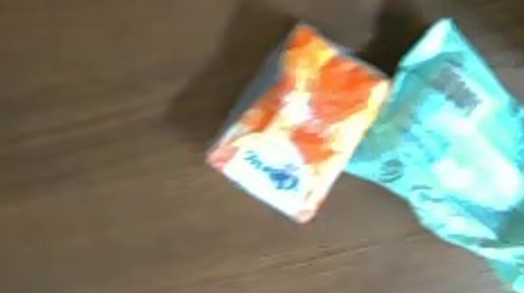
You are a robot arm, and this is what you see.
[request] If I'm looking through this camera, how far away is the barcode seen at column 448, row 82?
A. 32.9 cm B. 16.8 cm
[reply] A.
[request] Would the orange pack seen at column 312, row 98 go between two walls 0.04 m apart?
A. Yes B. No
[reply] B.
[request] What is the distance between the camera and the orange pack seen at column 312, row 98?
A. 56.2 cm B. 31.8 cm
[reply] B.
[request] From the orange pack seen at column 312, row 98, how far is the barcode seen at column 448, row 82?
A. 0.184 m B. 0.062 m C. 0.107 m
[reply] B.
